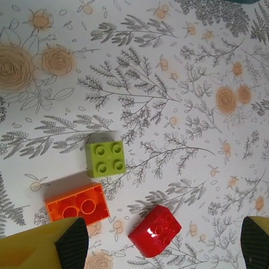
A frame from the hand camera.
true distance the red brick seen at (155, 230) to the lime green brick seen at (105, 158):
9.0 cm
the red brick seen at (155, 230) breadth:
5.0 cm
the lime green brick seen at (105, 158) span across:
3.5 cm
